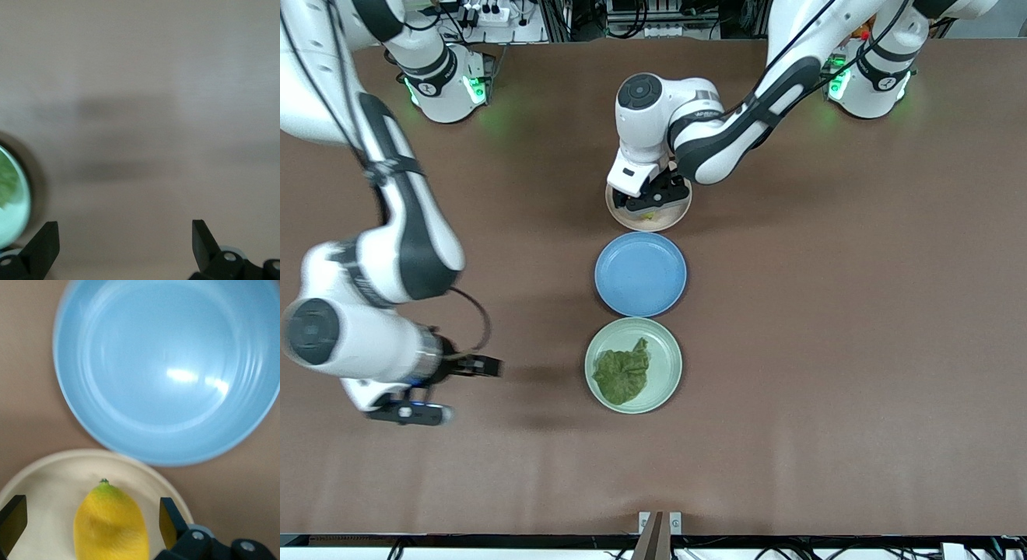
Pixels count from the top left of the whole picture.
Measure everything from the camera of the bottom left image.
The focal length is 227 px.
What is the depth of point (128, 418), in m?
0.208
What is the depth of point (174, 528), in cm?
11.4
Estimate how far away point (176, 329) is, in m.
0.203
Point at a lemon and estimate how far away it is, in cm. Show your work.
Position in the image: (111, 521)
Edge pixels: (73, 519), (143, 519)
Span in the image = 143 - 73 = 70 px
True span ≈ 5.9 cm
Distance from the camera = focal length · true span / span in the image = 227 · 5.9 / 70 = 19.1 cm
